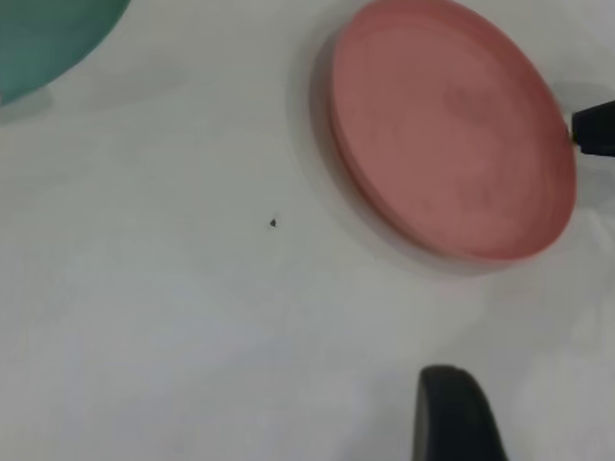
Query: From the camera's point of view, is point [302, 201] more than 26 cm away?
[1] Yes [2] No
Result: 1
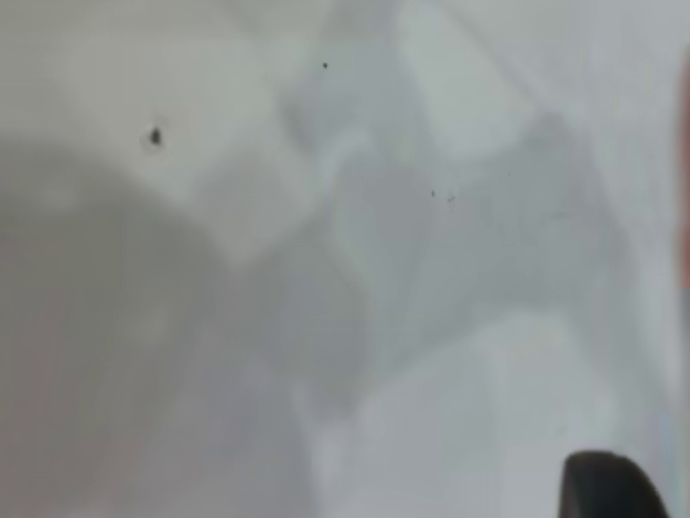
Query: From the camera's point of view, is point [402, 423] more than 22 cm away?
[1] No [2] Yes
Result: 2
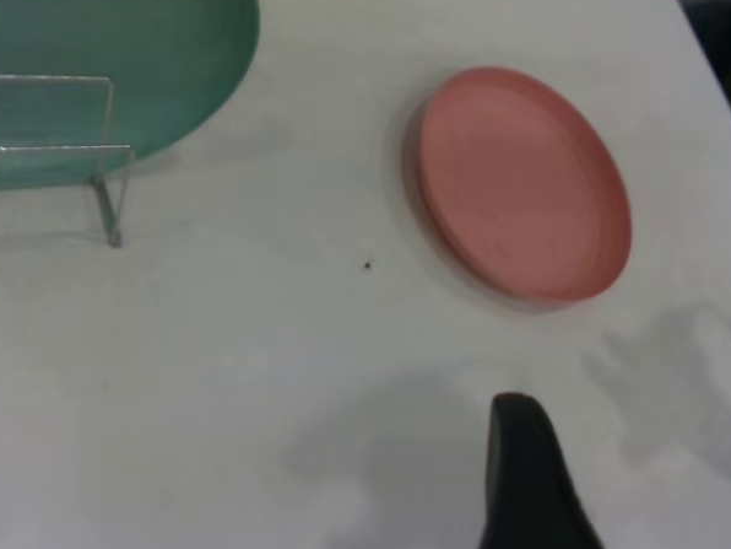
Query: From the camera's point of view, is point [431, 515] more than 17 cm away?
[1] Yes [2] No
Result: 1
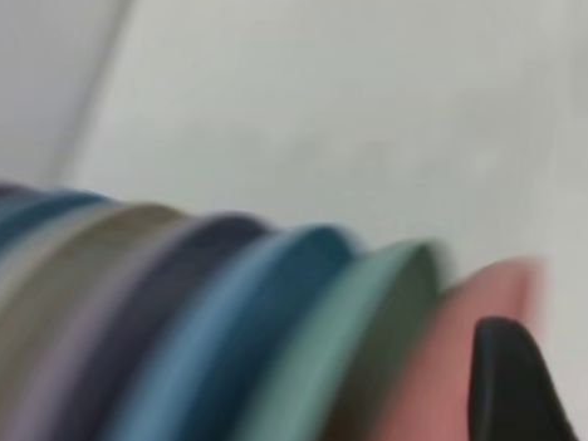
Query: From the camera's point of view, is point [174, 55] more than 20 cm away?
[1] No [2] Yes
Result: 2
